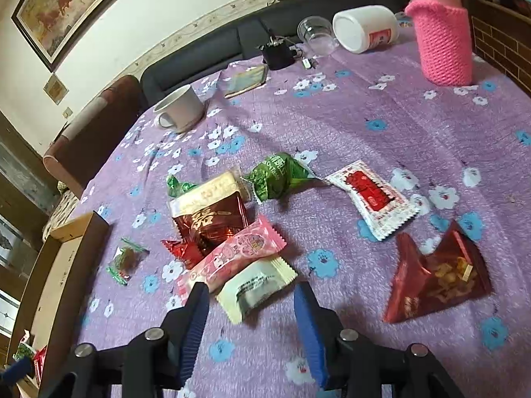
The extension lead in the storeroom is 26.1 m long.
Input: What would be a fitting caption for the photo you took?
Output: Wrapped sweets on a flowered tablecloth
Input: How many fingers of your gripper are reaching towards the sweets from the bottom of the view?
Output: Two fingers
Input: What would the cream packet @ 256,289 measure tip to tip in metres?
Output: 0.053 meters
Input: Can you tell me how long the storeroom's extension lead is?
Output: The extension lead in the storeroom is 26.1 m long.
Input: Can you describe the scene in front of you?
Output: I'm looking over a table covered with a purple flowered cloth, with wrapped sweets scattered in front of my gripper. Further back there are mugs, a clear glass container and something with a pink knitted cover. Behind the table are dark seats and a framed picture on the wall.
